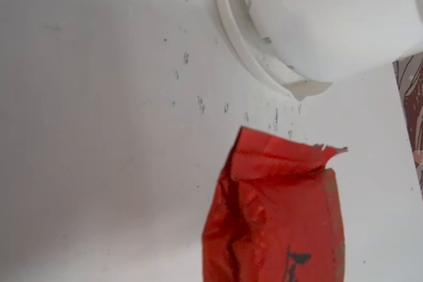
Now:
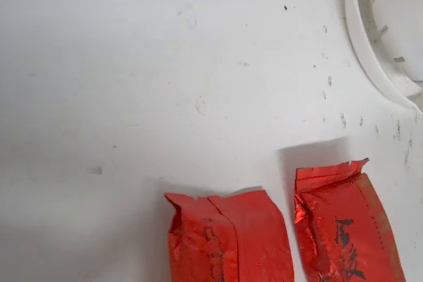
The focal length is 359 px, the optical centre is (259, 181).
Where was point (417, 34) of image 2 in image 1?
[281, 12]
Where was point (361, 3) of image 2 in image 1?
out of view
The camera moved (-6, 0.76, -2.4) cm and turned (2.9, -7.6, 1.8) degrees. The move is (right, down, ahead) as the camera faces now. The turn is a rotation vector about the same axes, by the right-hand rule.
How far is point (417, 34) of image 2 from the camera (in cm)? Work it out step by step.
Match in image 1: (281, 12)
Lens distortion: small, but non-square pixels can throw off triangulation
Depth by eye: about 21.1 cm
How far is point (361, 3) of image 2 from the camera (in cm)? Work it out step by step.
Match in image 1: out of view, so can't triangulate
Depth by eye: about 23.1 cm
